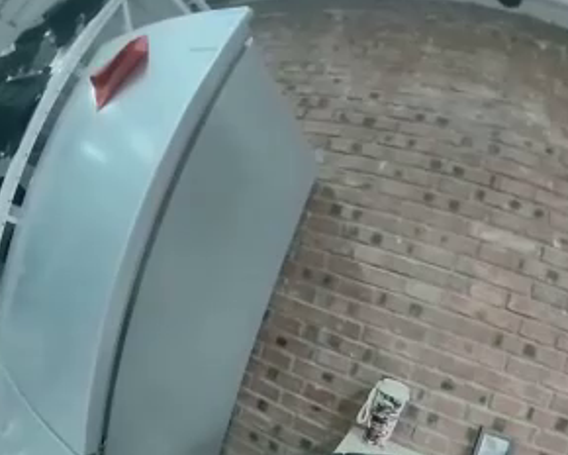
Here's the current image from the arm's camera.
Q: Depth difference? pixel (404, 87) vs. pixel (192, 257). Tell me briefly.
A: 0.456 m, approximately.
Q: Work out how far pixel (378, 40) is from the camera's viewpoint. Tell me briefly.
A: Depth: 1.159 m.
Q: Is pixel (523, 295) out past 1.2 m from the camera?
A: nope
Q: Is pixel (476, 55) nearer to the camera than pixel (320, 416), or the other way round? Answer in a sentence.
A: Pixel (320, 416) is closest.
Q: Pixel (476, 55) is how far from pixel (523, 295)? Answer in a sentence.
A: It comes to 0.912 m.
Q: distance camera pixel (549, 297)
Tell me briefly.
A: About 0.613 m from the camera.
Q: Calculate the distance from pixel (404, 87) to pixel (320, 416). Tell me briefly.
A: About 1.168 m apart.
